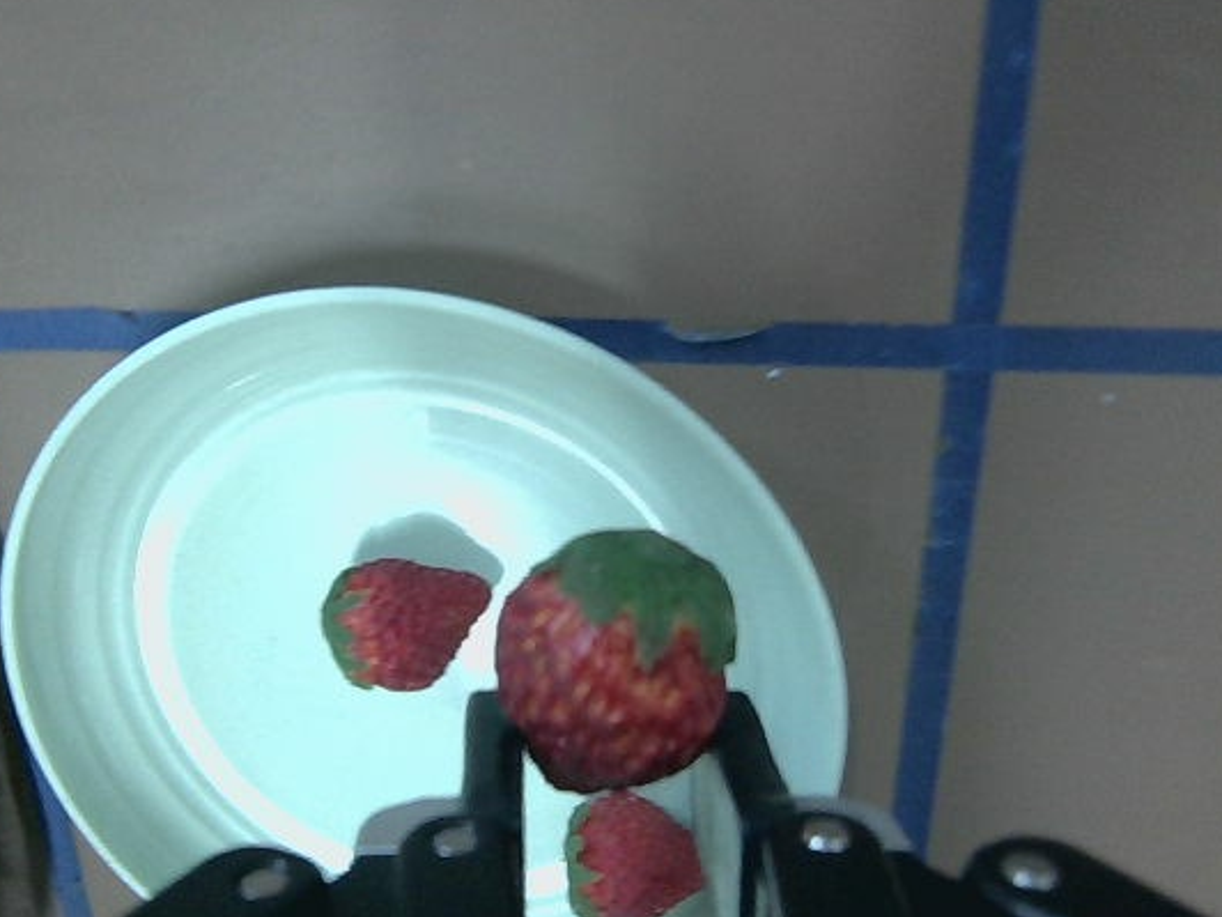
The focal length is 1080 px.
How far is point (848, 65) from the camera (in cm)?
20.0
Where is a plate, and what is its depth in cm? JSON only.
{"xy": [295, 435], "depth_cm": 23.6}
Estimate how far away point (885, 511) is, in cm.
23.1
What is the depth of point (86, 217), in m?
0.232
